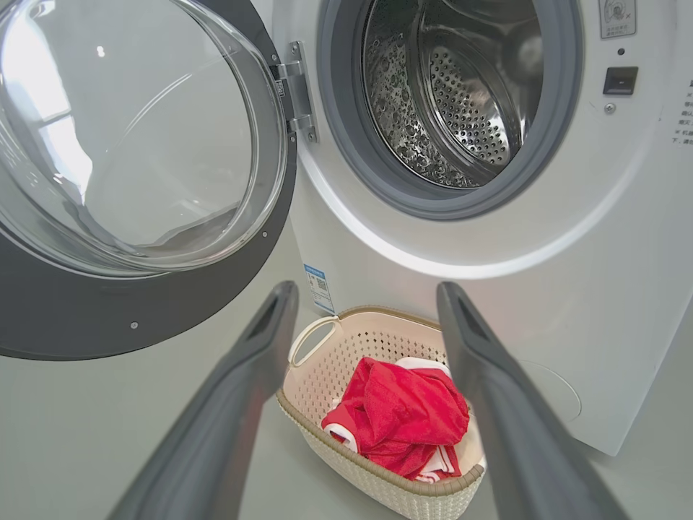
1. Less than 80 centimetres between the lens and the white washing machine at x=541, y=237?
Yep
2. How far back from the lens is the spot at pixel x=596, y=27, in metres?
About 0.284 metres
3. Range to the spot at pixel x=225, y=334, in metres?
About 0.823 metres
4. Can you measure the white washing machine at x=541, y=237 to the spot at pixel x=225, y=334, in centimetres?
About 69.4 centimetres
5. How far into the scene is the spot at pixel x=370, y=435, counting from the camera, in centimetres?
About 43.0 centimetres
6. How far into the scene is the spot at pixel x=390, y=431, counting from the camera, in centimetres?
About 44.4 centimetres
